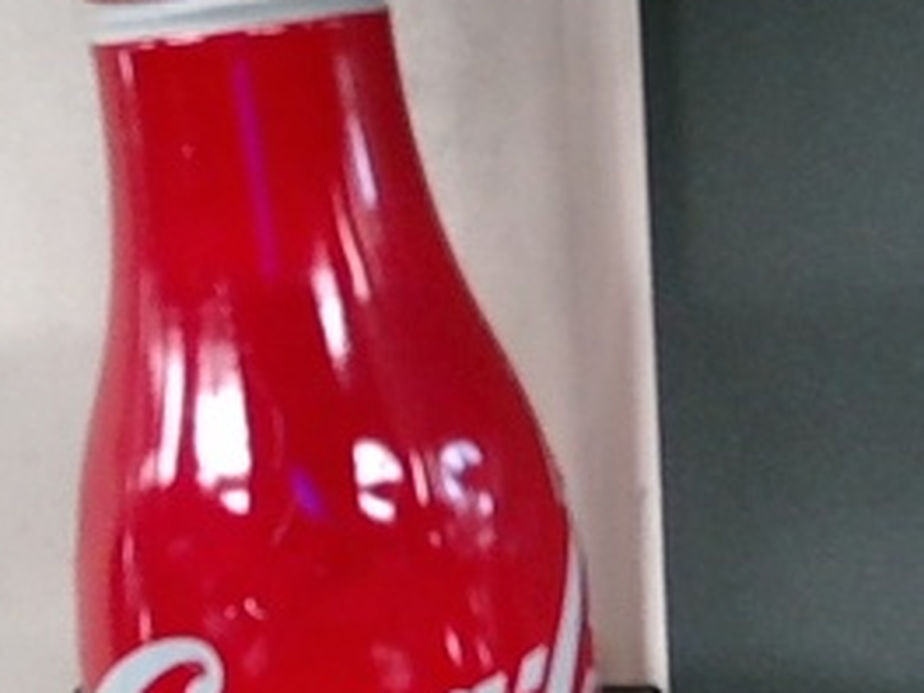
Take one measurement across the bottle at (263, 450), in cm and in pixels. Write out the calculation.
Physical span ≈ 4.3 cm
Edge pixels: (84, 467), (538, 426)
Span in the image = √((538 − 84)² + (467 − 426)²) = 456 px
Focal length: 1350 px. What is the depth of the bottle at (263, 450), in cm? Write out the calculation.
Depth = focal length × physical span ÷ span in the image = 1350 × 4.3 ÷ 456 = 12.7 cm
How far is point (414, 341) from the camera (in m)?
0.122
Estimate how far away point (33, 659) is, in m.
0.192
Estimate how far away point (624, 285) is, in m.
0.184
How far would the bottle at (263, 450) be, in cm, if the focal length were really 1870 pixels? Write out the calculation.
Depth = focal length × physical span ÷ span in the image = 1870 × 4.3 ÷ 456 = 17.6 cm
